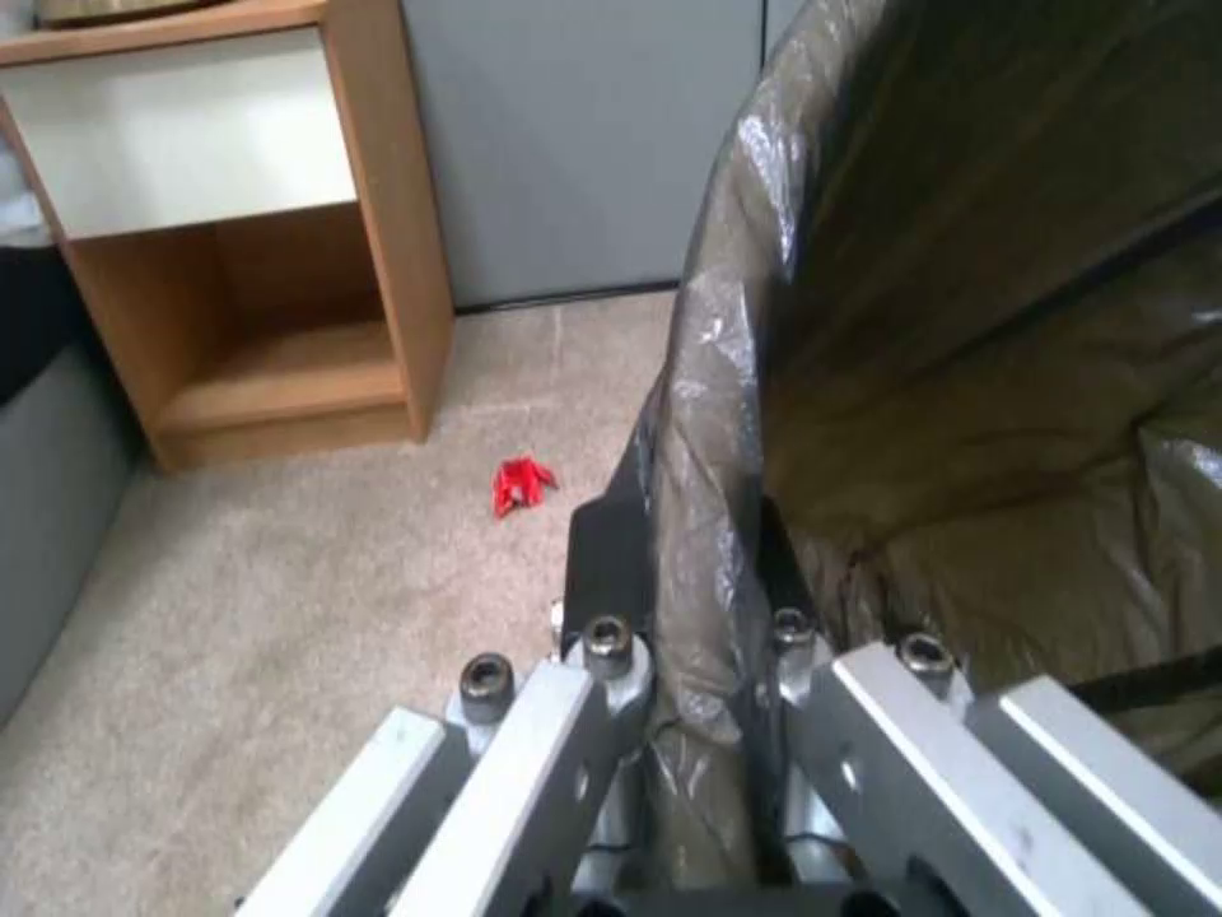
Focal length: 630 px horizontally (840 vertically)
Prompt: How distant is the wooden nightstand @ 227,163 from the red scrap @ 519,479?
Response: Approximately 45.4 cm.

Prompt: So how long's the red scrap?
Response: Approximately 8.2 cm.

